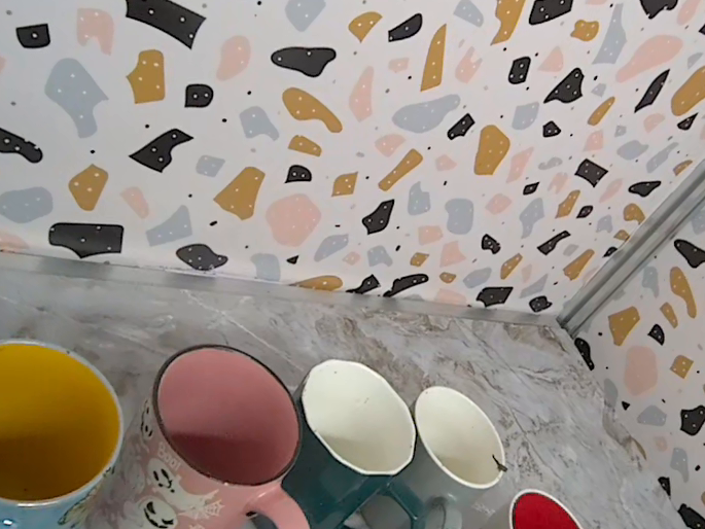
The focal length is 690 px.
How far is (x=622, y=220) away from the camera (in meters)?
0.880

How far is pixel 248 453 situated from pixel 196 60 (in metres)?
0.262

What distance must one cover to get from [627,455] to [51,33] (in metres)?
0.711

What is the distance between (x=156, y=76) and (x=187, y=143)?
0.206 feet

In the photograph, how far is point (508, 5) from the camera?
1.897 ft

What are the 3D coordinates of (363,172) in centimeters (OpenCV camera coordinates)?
(1.2, -7.8, 65.3)

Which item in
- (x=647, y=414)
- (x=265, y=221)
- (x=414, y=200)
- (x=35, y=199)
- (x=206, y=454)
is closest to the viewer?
(x=206, y=454)

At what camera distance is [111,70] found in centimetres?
49.5

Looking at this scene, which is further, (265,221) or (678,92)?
(678,92)

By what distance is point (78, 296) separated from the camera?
0.546 meters

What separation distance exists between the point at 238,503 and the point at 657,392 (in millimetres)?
696

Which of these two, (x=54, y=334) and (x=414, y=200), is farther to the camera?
(x=414, y=200)

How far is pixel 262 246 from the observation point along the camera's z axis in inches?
26.39

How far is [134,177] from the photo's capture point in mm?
563

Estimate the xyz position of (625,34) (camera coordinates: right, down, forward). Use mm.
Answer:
(262, -204, 650)

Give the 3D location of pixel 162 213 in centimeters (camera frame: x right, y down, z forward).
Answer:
(-15.8, -3.8, 60.0)

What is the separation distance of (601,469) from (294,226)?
0.424 m

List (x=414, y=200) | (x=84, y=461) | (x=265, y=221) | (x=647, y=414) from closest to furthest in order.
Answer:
1. (x=84, y=461)
2. (x=265, y=221)
3. (x=414, y=200)
4. (x=647, y=414)

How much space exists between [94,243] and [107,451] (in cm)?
28.2

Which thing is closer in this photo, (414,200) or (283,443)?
(283,443)

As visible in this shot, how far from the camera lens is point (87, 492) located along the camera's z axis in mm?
322

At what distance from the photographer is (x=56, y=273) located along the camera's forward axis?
21.77 inches

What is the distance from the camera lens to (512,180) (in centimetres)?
73.8
